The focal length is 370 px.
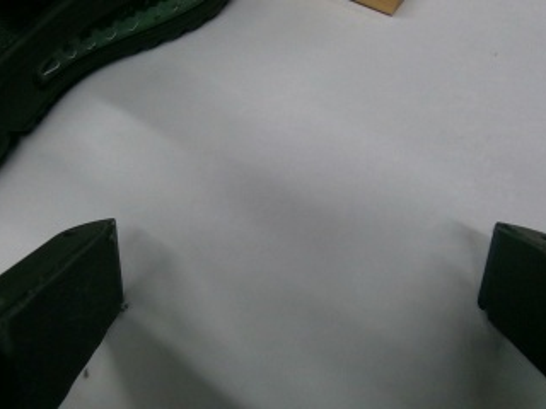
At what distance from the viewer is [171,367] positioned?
0.083 m

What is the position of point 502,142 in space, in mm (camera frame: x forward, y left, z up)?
(130, -79, 22)

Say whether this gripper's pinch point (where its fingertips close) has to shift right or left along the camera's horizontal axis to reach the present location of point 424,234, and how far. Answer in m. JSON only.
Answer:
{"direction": "right", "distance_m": 0.040}

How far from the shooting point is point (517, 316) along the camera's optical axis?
7.8 cm

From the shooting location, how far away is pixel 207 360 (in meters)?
0.097

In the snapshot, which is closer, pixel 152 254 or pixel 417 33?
pixel 152 254

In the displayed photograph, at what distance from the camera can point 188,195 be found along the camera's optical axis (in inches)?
4.58

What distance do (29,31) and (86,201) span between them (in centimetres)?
5.1

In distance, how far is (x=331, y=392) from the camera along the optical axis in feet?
0.312

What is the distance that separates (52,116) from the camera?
5.00 inches

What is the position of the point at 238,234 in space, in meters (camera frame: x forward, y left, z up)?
(0.112, 0.011, -0.009)

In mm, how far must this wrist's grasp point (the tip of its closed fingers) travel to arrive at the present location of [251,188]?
18

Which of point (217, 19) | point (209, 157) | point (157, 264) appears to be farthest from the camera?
point (217, 19)

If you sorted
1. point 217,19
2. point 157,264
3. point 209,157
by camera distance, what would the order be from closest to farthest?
point 157,264 → point 209,157 → point 217,19

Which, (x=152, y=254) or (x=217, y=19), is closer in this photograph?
(x=152, y=254)

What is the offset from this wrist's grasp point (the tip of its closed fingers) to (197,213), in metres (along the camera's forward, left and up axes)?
(0.001, 0.029, 0.004)

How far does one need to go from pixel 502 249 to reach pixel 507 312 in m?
0.014

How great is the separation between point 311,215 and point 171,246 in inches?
1.70

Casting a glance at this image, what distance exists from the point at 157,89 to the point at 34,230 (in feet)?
0.218

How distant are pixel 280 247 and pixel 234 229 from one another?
0.59 inches

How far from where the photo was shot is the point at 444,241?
113 millimetres

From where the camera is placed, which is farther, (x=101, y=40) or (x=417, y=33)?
(x=417, y=33)

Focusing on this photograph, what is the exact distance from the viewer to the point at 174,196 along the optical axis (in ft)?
0.380

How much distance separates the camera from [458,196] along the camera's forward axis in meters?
0.120

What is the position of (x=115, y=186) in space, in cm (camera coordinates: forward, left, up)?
(11.7, 5.0, 0.6)

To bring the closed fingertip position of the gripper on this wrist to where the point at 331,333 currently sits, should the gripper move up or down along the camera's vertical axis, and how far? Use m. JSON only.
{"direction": "down", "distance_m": 0.028}

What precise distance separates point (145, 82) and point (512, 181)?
13.1 cm
